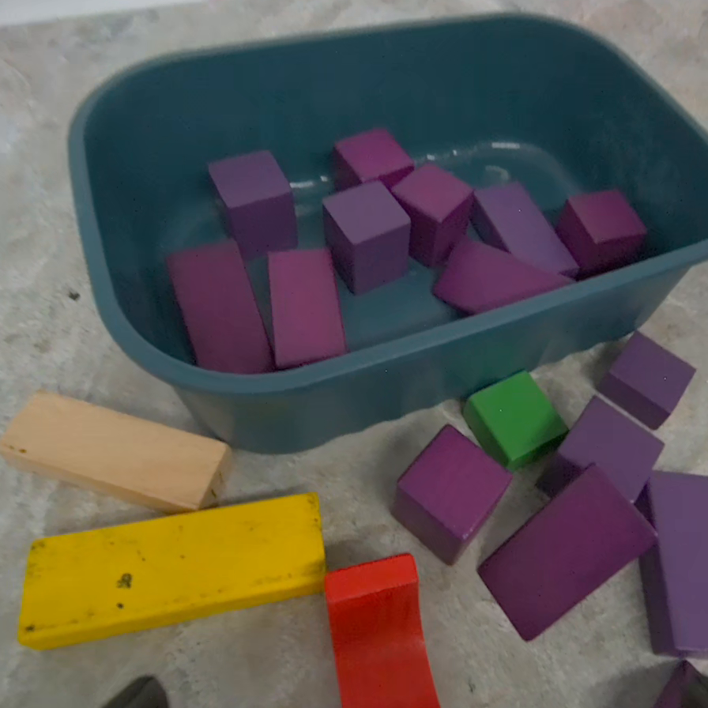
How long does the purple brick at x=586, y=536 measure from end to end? 5.6 cm
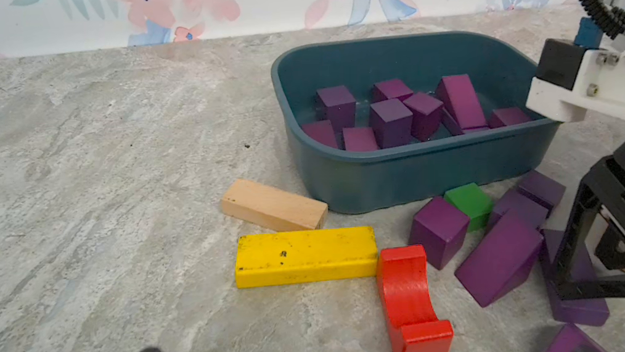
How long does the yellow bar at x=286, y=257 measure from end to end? 8.8 cm
